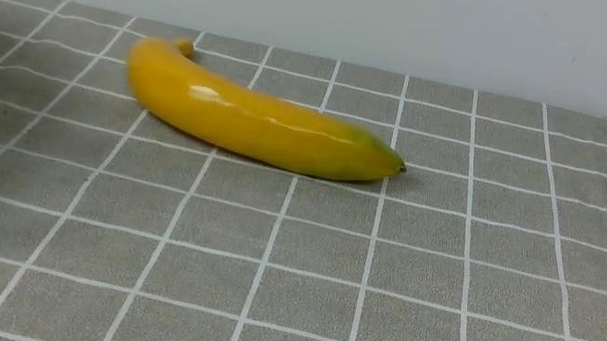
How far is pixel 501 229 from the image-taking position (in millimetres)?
454

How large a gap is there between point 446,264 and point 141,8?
324mm

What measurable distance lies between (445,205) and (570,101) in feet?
0.615

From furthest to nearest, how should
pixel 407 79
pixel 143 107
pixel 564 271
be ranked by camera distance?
1. pixel 407 79
2. pixel 143 107
3. pixel 564 271

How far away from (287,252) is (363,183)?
0.271 ft

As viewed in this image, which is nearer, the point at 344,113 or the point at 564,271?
the point at 564,271

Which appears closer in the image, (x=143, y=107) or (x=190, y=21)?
(x=143, y=107)

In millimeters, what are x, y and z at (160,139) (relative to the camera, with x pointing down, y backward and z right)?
(-18, -486, -82)

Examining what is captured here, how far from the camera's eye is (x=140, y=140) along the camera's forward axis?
0.483 meters

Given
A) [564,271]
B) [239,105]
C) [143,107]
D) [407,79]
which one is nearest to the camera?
[564,271]

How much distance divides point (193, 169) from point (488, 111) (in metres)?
0.222

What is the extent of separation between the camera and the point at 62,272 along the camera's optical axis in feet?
1.245

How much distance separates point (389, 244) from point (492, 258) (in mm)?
54

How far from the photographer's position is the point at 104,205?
0.426 metres

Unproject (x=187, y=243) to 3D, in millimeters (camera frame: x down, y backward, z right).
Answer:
(36, -408, -56)

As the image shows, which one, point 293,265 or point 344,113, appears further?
point 344,113

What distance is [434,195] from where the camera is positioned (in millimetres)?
473

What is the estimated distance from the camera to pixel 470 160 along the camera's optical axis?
20.26 inches

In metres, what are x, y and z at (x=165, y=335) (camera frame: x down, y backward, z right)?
(0.070, -0.354, -0.058)

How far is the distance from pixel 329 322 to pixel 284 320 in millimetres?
20

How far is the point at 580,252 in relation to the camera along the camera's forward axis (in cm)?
44.5

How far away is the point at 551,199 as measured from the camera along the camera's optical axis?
489 mm

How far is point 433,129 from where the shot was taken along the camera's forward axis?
54.2 cm
